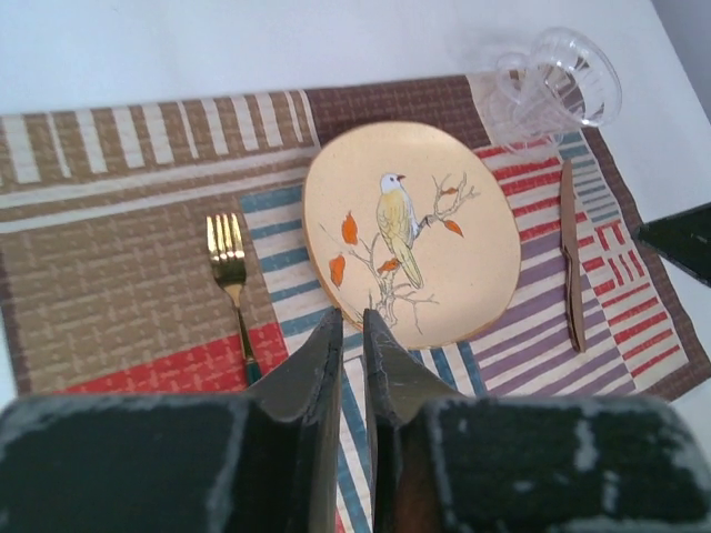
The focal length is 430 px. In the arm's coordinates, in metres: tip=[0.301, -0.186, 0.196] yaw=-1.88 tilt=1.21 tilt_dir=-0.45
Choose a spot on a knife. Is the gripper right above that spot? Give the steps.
Knife: at (569, 224)
Where the gripper would land: (271, 366)
Offset right in the picture ≈ 0.301 m
Offset up in the picture ≈ 0.151 m
Picture right, in the arm's axes = (cos(yaw), sin(yaw)) = (cos(-1.88), sin(-1.88)) = (-0.304, -0.953)
Picture up, in the arm's axes = (-sin(yaw), cos(yaw)) = (0.953, -0.304)
Move = offset right · picture right + offset up · picture up = 0.301 · (-0.304, -0.953) + 0.151 · (0.953, -0.304) = (0.052, -0.333) m
New position = tip + move = (0.301, -0.186) + (0.052, -0.333) = (0.353, -0.519) m
Length of the move = √(0.052² + (-0.333)²) = 0.337 m
Lined up (within 0.02 m)? 0.337 ≥ 0.02, so no
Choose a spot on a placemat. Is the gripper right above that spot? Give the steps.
Placemat: at (114, 305)
Where the gripper would land: (271, 366)
Offset right in the picture ≈ -0.107 m
Offset up in the picture ≈ 0.037 m
Picture right, in the arm's axes = (cos(yaw), sin(yaw)) = (cos(-1.88), sin(-1.88)) = (-0.304, -0.953)
Picture up, in the arm's axes = (-sin(yaw), cos(yaw)) = (0.953, -0.304)
Move = offset right · picture right + offset up · picture up = -0.107 · (-0.304, -0.953) + 0.037 · (0.953, -0.304) = (0.068, 0.091) m
New position = tip + move = (0.301, -0.186) + (0.068, 0.091) = (0.369, -0.095) m
Length of the move = √(0.068² + 0.091²) = 0.114 m
Lined up (within 0.02 m)? 0.114 ≥ 0.02, so no
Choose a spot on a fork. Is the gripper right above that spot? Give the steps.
Fork: at (226, 249)
Where the gripper would land: (271, 366)
Offset right in the picture ≈ -0.038 m
Offset up in the picture ≈ 0.083 m
Picture right, in the arm's axes = (cos(yaw), sin(yaw)) = (cos(-1.88), sin(-1.88)) = (-0.304, -0.953)
Picture up, in the arm's axes = (-sin(yaw), cos(yaw)) = (0.953, -0.304)
Move = offset right · picture right + offset up · picture up = -0.038 · (-0.304, -0.953) + 0.083 · (0.953, -0.304) = (0.091, 0.011) m
New position = tip + move = (0.301, -0.186) + (0.091, 0.011) = (0.392, -0.175) m
Length of the move = √(0.091² + 0.011²) = 0.092 m
Lined up (within 0.02 m)? 0.092 ≥ 0.02, so no
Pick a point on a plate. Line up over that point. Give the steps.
Plate: at (413, 241)
Where the gripper would land: (271, 366)
Offset right in the picture ≈ 0.116 m
Offset up in the picture ≈ 0.107 m
Picture right, in the arm's axes = (cos(yaw), sin(yaw)) = (cos(-1.88), sin(-1.88)) = (-0.304, -0.953)
Picture up, in the arm's axes = (-sin(yaw), cos(yaw)) = (0.953, -0.304)
Move = offset right · picture right + offset up · picture up = 0.116 · (-0.304, -0.953) + 0.107 · (0.953, -0.304) = (0.067, -0.143) m
New position = tip + move = (0.301, -0.186) + (0.067, -0.143) = (0.368, -0.329) m
Length of the move = √(0.067² + (-0.143)²) = 0.158 m
Already lined up (within 0.02 m)? 0.158 ≥ 0.02, so no
